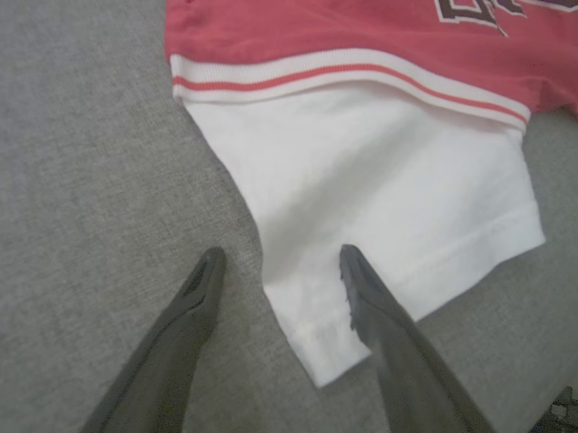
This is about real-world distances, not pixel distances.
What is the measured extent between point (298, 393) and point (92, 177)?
0.310 feet

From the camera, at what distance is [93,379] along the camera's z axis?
73 mm

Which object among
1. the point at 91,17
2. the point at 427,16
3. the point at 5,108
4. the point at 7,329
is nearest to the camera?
the point at 7,329

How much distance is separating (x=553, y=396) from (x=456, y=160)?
0.349 feet

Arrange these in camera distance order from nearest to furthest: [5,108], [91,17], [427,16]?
1. [5,108]
2. [91,17]
3. [427,16]

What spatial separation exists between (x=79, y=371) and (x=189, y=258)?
4.1 cm

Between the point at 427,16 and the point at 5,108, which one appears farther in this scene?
the point at 427,16

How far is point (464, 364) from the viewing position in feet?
0.345

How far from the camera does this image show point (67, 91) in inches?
4.05

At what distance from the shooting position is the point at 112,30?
0.119 meters

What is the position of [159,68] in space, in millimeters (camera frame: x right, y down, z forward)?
(-51, -58, 115)

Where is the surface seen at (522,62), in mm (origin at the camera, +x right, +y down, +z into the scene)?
(116, -77, 147)

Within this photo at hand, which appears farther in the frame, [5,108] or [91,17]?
[91,17]

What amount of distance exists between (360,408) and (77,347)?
0.085 meters

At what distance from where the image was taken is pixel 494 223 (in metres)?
0.121

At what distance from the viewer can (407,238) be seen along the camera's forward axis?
0.373 ft

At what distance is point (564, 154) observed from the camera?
16.3cm

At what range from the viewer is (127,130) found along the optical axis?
101mm

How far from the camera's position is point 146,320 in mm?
81

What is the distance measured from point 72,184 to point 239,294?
0.207 ft

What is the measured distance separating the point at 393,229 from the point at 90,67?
131 mm

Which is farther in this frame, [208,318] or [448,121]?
[448,121]

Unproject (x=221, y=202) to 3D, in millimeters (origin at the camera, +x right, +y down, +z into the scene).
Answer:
(-23, -5, 99)
